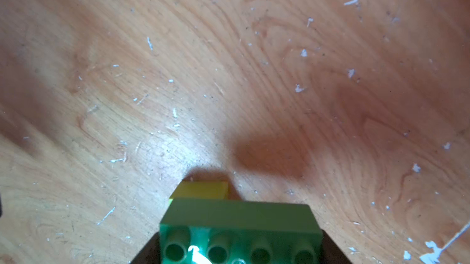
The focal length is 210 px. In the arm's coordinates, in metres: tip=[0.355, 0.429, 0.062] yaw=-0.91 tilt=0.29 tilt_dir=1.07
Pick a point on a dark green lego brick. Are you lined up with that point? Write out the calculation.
Dark green lego brick: pixel (235, 215)
Spot straight below the gripper: (241, 243)
Error right in the picture: about -0.001 m
Error up in the picture: about 0.018 m
Picture right, in the arm's axes = (cos(yaw), sin(yaw)) = (cos(-0.91), sin(-0.91)) = (0.614, -0.790)
Picture up, in the arm's axes = (-sin(yaw), cos(yaw)) = (0.790, 0.614)
Move = error right * picture right + error up * picture up = -0.001 * (0.614, -0.790) + 0.018 * (0.790, 0.614) = (0.014, 0.012) m
Goal = tip + move = (0.355, 0.429) + (0.014, 0.012) = (0.369, 0.441) m
Length of the move = sqrt(0.014^2 + 0.012^2) = 0.018 m
Lined up (within 0.02 m)? 0.018 < 0.02, so yes
